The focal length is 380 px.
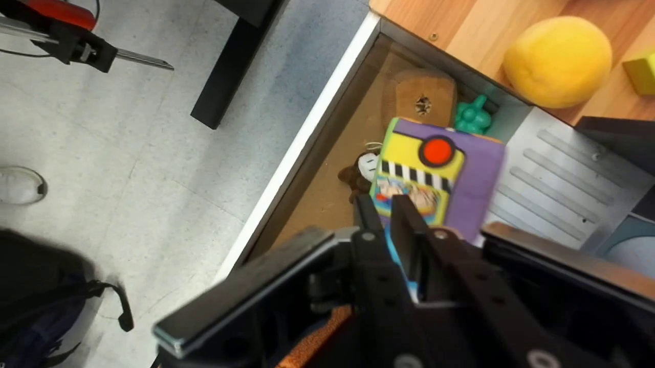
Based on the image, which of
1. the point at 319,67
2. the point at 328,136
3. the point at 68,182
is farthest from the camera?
the point at 68,182

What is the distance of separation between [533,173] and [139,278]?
109.8cm

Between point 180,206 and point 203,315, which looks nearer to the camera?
point 203,315

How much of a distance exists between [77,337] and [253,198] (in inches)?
29.92

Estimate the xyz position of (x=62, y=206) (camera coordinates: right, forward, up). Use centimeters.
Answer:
(-76.9, 109.3, -6.3)

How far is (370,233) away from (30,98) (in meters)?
1.270

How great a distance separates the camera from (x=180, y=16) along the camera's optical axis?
3.063 feet

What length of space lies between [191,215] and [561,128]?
36.50 inches

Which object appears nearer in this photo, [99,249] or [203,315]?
[203,315]

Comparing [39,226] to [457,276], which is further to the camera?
[39,226]

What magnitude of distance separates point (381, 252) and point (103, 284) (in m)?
1.201

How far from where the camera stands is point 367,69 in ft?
1.297

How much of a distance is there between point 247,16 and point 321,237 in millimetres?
737

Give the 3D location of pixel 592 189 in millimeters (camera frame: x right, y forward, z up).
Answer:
(225, 318, -4)

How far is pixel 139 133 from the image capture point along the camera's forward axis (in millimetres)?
1013

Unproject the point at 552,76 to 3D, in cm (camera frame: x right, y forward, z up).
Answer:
(15.4, 25.7, 7.4)

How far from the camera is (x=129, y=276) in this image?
110.1 centimetres

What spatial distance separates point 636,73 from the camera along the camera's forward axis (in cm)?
28.7

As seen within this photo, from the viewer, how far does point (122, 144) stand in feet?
3.370

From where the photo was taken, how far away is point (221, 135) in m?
0.978

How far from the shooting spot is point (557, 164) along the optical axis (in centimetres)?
31.8

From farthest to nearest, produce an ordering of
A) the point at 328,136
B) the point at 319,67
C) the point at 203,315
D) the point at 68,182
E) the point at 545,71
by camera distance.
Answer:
1. the point at 68,182
2. the point at 319,67
3. the point at 328,136
4. the point at 545,71
5. the point at 203,315

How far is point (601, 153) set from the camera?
0.311 metres
